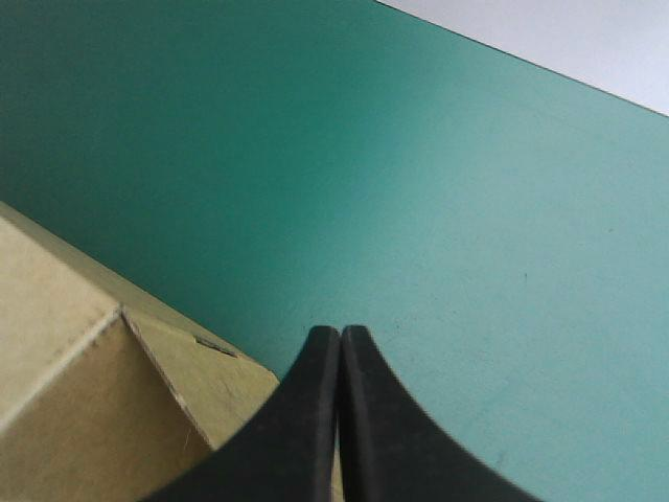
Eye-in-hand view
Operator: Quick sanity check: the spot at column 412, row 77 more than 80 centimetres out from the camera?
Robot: No.
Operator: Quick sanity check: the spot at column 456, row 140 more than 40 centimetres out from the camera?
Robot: Yes.
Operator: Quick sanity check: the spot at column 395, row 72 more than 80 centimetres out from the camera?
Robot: No.
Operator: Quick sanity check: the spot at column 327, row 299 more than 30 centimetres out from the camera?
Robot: Yes.
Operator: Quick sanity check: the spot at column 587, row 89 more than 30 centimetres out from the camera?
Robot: Yes.
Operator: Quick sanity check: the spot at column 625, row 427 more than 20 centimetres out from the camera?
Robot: Yes.
